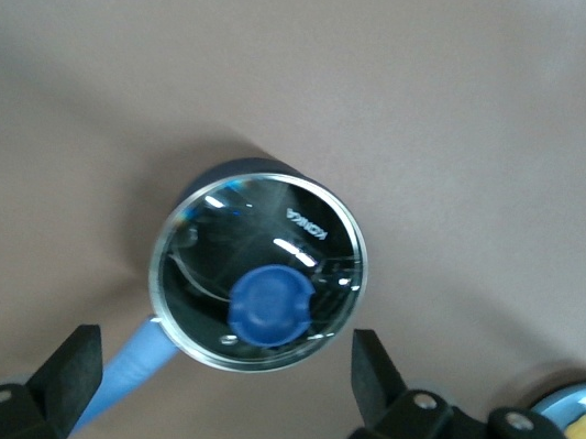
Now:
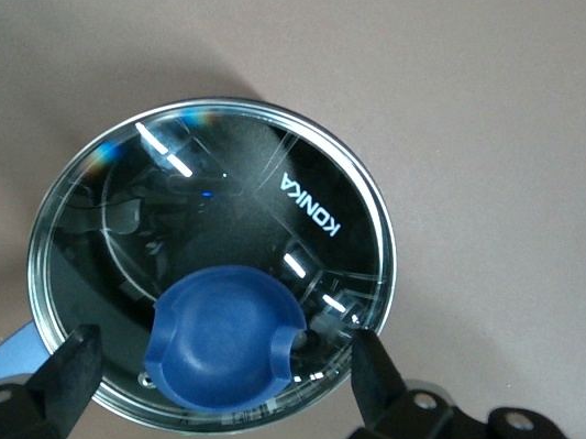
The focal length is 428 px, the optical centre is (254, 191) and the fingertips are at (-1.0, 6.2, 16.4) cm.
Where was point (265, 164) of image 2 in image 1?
[277, 202]
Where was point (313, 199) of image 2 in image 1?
[308, 220]
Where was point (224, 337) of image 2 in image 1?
[270, 304]
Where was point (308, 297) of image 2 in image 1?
[316, 277]
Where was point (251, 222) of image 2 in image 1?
[274, 237]
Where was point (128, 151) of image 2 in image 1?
[199, 210]
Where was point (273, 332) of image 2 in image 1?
[296, 297]
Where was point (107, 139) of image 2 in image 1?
[188, 205]
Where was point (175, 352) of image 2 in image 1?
[246, 316]
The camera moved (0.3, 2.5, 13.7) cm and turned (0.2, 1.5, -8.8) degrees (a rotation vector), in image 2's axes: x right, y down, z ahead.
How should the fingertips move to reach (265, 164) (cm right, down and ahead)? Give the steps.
In image 1: (277, 202)
Lens distortion: small
With the camera's turn undone = (277, 202) rotated by (-0.2, -1.5, 8.8) degrees = (264, 206)
Shift in y = 206 - 164 = 42 px
Pixels from centre = 206 - 191 = 15 px
Depth = (focal length · move down - pixels from centre · move ahead) / shift = (428 · 2.5 - 15 · 13.7) / 42 = (1070 - 205.5) / 42 = 864.5 / 42 = 20.6 cm
Right of the camera = (x - centre x) · depth / focal length = (265 - 254) · 20.6 / 428 = 0.5 cm
Down from the camera = (y - centre y) · depth / focal length = (164 - 191) · 20.6 / 428 = -1.3 cm
Offset = (right, down, depth) - fingertips = (0.5, -1.3, 20.6) - (-1.0, 6.2, 16.4) = (1.5, -7.5, 4.2) cm
Between the fingers? no
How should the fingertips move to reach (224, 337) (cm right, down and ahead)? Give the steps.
In image 1: (270, 304)
Lens distortion: small
With the camera's turn undone = (270, 304) rotated by (-0.2, -1.5, 8.8) degrees = (241, 306)
Shift in y = 306 - 337 = -31 px
Pixels from centre = 306 - 191 = 115 px
Depth = (focal length · move down - pixels from centre · move ahead) / shift = (428 · 2.5 - 115 · 13.7) / (-31) = (1070 - 1575.5) / (-31) = -505.5 / (-31) = 16.3 cm
Right of the camera = (x - centre x) · depth / focal length = (224 - 254) · 16.3 / 428 = -1.1 cm
Down from the camera = (y - centre y) · depth / focal length = (337 - 191) · 16.3 / 428 = 5.6 cm
Offset = (right, down, depth) - fingertips = (-1.1, 5.6, 16.3) - (-1.0, 6.2, 16.4) = (-0.1, -0.6, -0.1) cm
Between the fingers? yes
